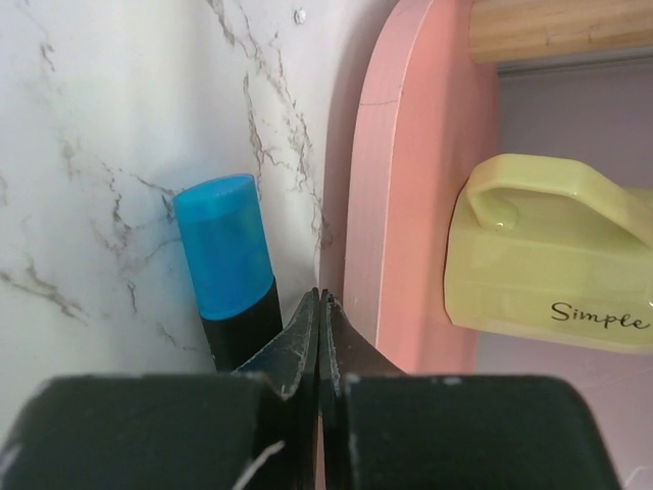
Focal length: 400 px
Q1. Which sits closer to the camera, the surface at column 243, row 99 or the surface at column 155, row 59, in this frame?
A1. The surface at column 155, row 59.

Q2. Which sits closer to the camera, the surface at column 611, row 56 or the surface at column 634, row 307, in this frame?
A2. The surface at column 634, row 307.

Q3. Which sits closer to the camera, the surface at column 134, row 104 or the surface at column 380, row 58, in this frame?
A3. The surface at column 134, row 104.

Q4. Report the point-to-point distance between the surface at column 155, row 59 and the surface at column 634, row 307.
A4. 19.3cm.

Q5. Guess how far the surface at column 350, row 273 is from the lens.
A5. 14.4cm.

